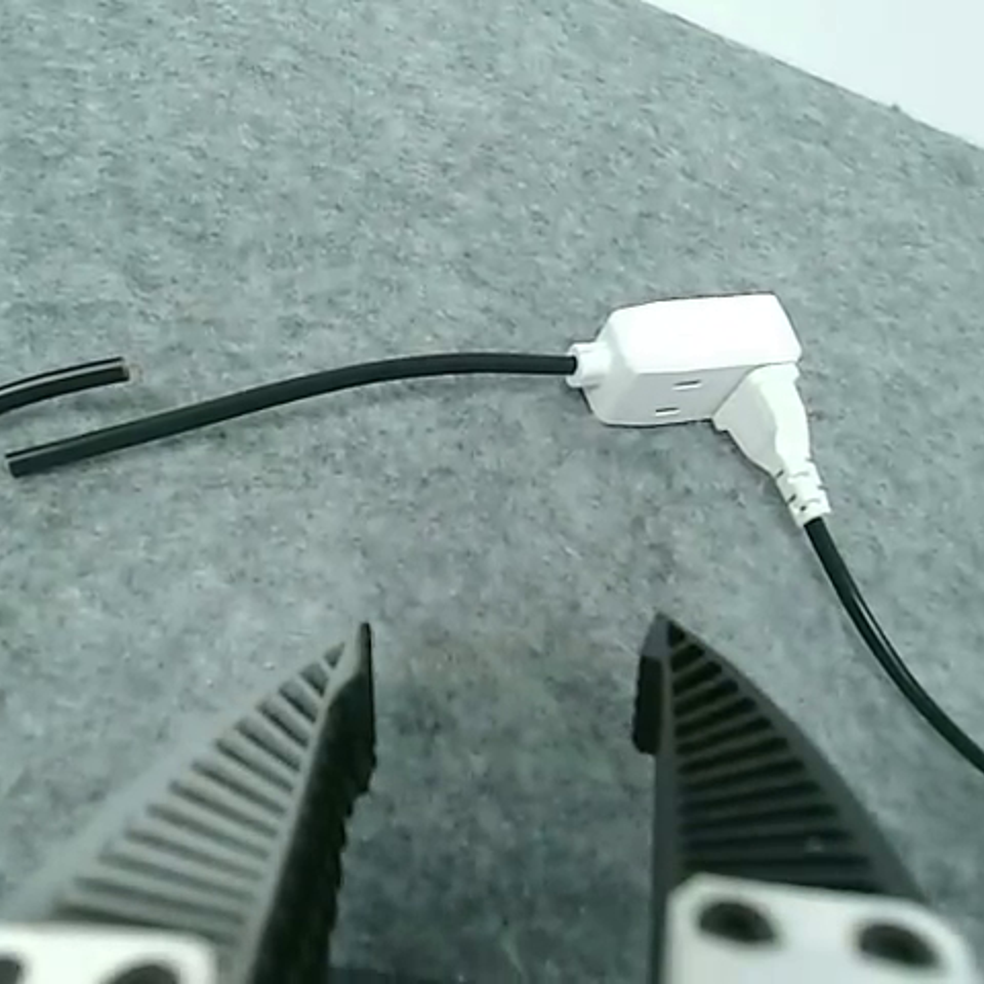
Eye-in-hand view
A ruler laid along the plug at <665, 363> would read about five centimetres.
From the image, the width of the plug at <665, 363> is estimated at three centimetres.
